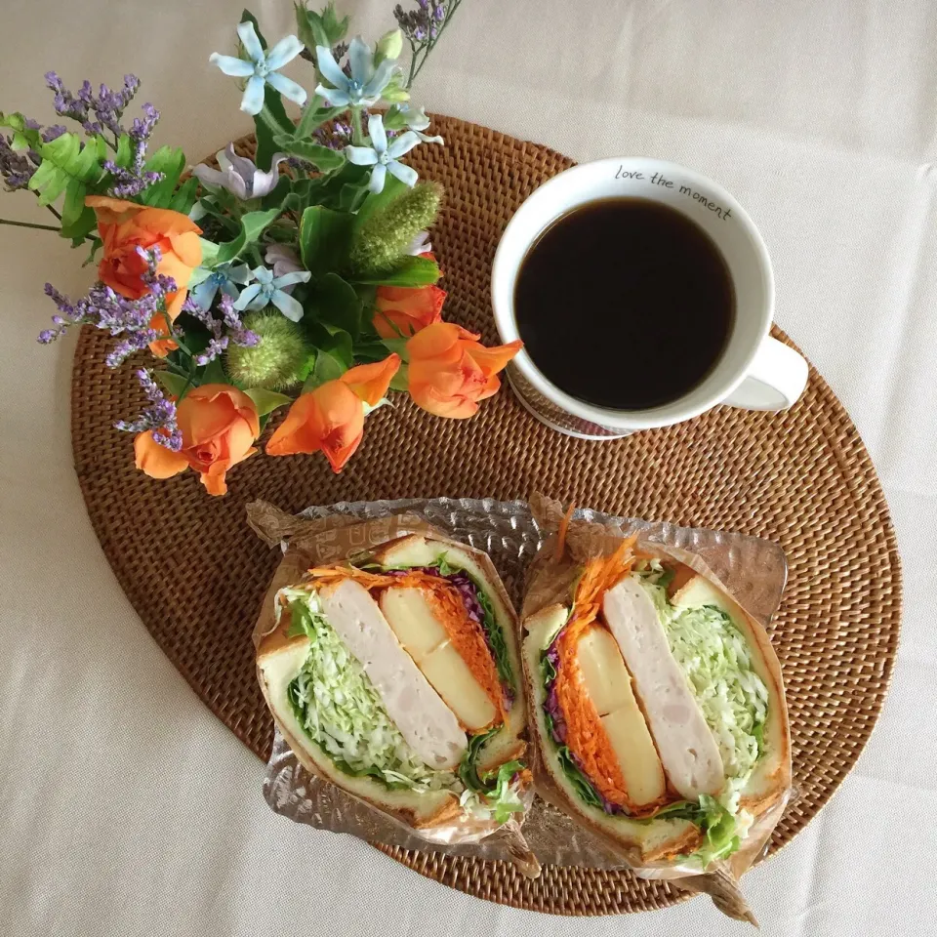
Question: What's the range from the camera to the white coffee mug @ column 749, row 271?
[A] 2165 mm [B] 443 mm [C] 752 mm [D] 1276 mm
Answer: [B] 443 mm

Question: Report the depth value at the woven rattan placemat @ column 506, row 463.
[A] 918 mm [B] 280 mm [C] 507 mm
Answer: [C] 507 mm

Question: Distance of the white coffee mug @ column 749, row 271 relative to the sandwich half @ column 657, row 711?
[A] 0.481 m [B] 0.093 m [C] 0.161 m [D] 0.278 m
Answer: [C] 0.161 m

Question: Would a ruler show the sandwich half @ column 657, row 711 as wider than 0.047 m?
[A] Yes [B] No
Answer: [A] Yes

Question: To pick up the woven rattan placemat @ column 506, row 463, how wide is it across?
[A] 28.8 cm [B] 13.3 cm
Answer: [A] 28.8 cm

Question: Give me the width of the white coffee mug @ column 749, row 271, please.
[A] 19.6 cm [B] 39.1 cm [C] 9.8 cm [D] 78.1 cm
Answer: [C] 9.8 cm

